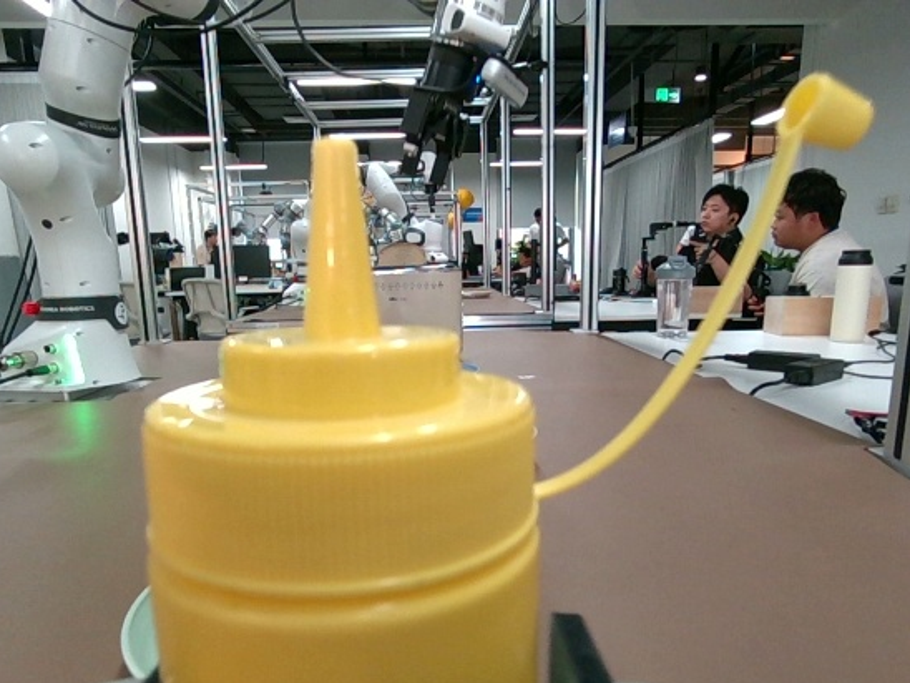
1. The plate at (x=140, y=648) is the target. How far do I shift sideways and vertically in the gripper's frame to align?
Aligning the claw with the plate at (x=140, y=648) in the gripper's own frame takes 4.8 in left and 2.5 in down.
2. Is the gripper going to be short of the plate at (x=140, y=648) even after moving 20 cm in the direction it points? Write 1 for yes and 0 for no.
0
